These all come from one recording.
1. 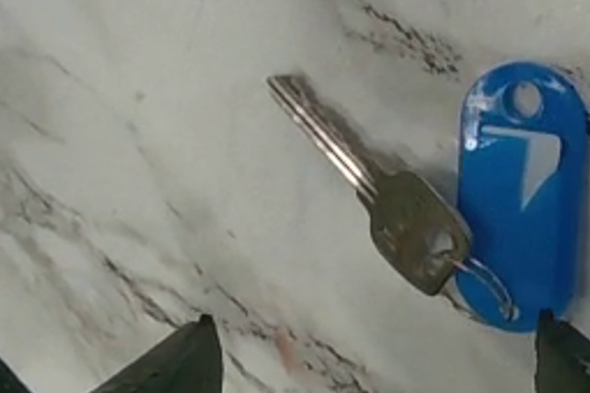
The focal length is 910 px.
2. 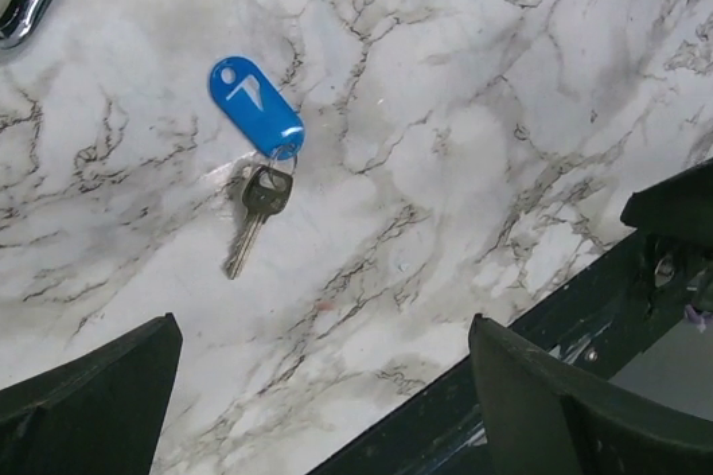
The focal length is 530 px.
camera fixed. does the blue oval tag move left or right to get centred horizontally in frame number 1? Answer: Left.
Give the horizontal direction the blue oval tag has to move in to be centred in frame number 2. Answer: Right.
